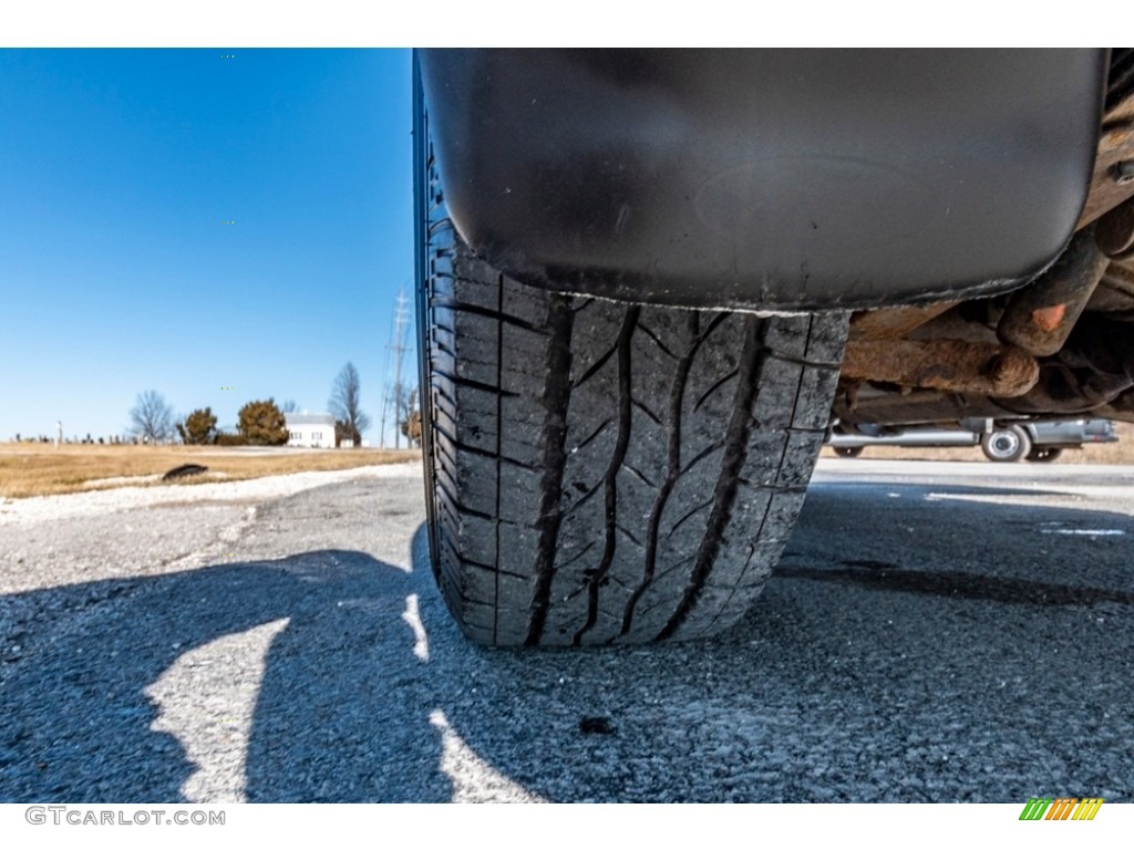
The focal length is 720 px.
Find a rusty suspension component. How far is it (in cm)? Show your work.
Position in the image: (944, 365)
Opposite edges: (844, 359), (1037, 372)
Apparent size = √((1037 − 844)² + (372 − 359)²) = 193 px
Real size ≈ 17.7 cm
Distance from the camera = focal length × real size / apparent size = 720 × 17.7 / 193 = 66.0 cm
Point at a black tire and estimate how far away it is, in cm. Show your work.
Position in the image: (609, 452)
Opposite edges: (423, 396), (800, 506)
Apparent size = √((800 − 423)² + (506 − 396)²) = 393 px
Real size ≈ 23.9 cm
Distance from the camera = focal length × real size / apparent size = 720 × 23.9 / 393 = 43.8 cm
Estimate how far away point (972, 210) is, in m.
0.269
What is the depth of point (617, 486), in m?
0.444
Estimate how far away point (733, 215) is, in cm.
26.1
